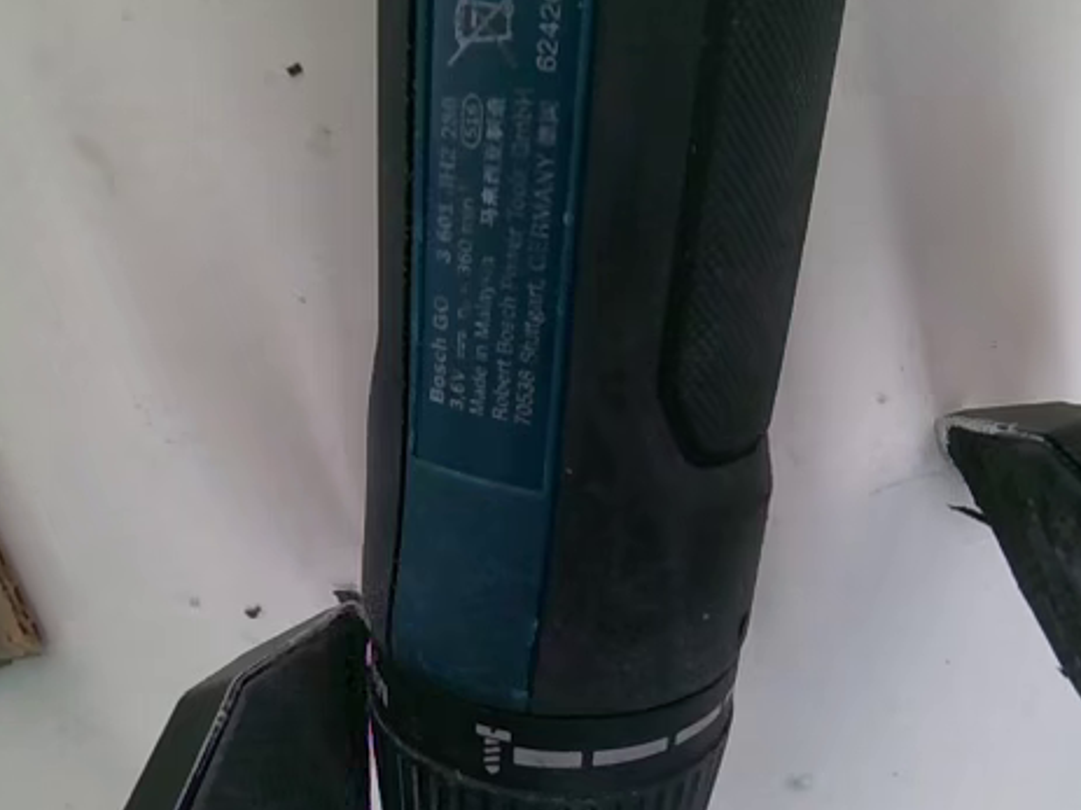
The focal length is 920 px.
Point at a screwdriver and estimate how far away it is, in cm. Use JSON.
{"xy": [603, 110], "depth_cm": 6.4}
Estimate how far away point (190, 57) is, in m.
0.095
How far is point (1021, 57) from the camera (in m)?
0.091
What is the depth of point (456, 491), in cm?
7.7
